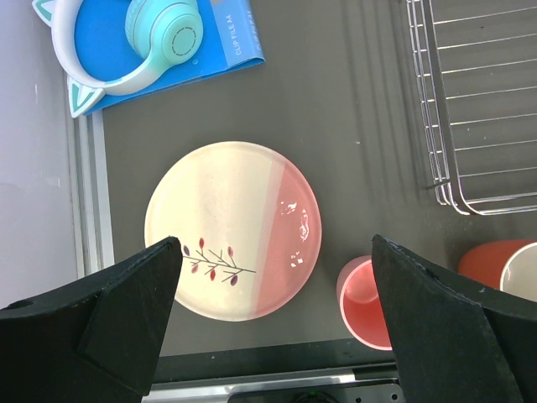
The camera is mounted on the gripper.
Of two statements, 'the cup is left of the centre' and 'the cup is right of the centre', which is false, the first or the second? The first
If someone looks at this photo as it is, which side, right or left, should they search for the cup? Right
